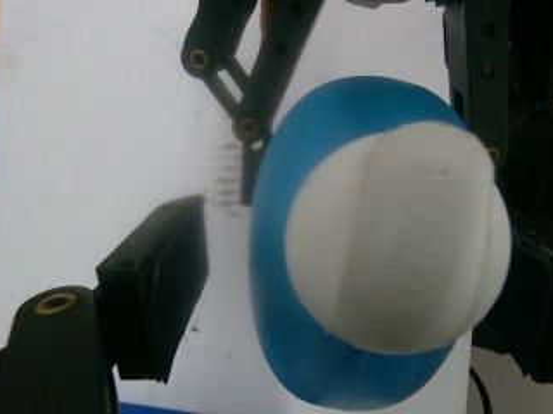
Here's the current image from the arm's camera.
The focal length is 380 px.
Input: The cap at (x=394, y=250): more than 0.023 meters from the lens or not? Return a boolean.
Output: true
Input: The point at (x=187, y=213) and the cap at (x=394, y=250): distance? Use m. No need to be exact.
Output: 0.08 meters
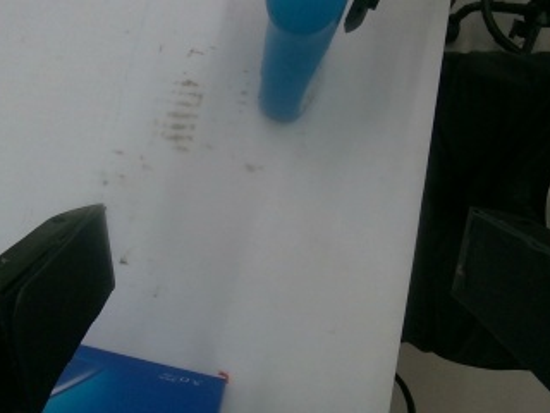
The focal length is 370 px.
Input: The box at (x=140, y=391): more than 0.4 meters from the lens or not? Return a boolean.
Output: false
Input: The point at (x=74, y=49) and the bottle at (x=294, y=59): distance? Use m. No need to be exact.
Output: 0.25 meters
